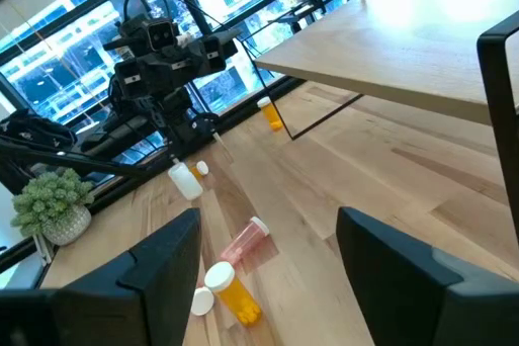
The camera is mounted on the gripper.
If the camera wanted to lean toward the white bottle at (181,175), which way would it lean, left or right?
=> left
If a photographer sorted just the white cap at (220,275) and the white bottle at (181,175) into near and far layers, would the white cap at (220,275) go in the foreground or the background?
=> the foreground
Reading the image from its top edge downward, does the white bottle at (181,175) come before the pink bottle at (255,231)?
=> yes
